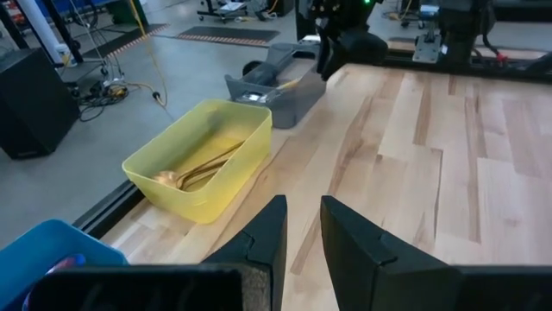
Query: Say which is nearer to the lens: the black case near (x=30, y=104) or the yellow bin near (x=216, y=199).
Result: The yellow bin.
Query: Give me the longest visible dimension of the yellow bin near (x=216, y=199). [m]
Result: 0.201 meters.
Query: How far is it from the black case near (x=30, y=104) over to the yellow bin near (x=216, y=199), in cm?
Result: 220.5 centimeters.
